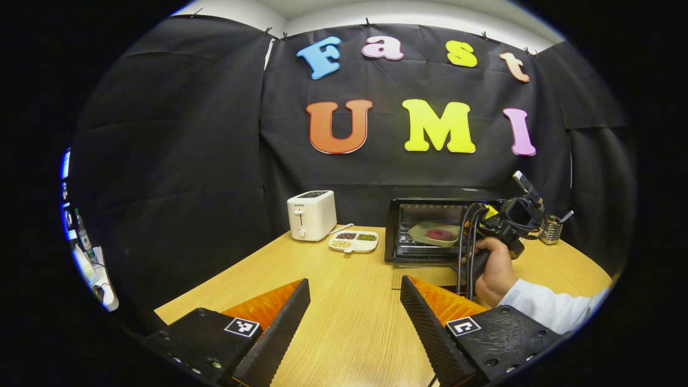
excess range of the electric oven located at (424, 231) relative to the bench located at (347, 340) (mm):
298
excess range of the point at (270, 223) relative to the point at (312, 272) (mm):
493
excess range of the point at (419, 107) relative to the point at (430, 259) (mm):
312
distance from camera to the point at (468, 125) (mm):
692
